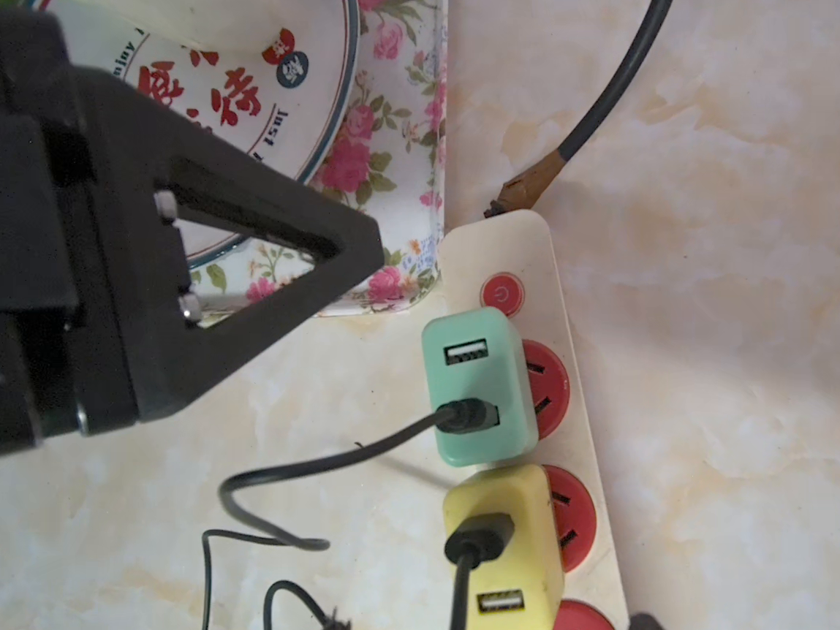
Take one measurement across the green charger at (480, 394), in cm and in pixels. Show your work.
Actual size ~ 4.1 cm
Edges: (467, 311), (492, 464)
Apparent size = sqrt((492 - 467)**2 + (464 - 311)**2) = 155 px
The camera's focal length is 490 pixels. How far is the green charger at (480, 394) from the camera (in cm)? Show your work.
Depth = focal length * actual size / apparent size = 490 * 4.1 / 155 = 13.0 cm
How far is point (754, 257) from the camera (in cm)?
20.9
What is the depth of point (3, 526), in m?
0.261
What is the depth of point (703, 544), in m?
0.199
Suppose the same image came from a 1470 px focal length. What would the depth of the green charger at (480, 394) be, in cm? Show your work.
Depth = focal length * actual size / apparent size = 1470 * 4.1 / 155 = 38.9 cm
